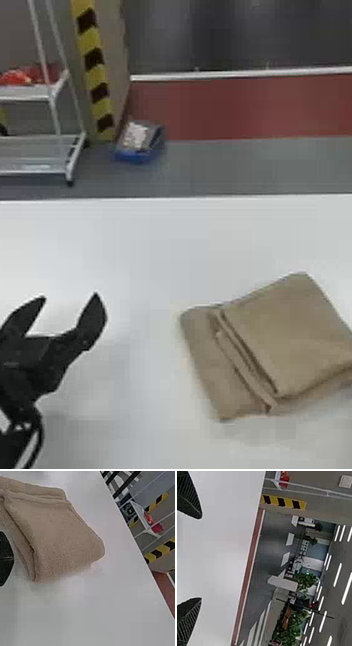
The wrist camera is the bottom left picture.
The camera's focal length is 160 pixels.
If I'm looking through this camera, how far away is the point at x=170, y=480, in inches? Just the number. 85.9
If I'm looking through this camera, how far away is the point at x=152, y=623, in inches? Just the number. 14.8
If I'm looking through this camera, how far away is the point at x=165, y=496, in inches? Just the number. 86.5
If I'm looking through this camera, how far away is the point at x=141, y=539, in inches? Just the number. 91.6
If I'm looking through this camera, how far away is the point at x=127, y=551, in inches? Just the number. 19.5
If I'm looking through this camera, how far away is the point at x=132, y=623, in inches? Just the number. 13.2
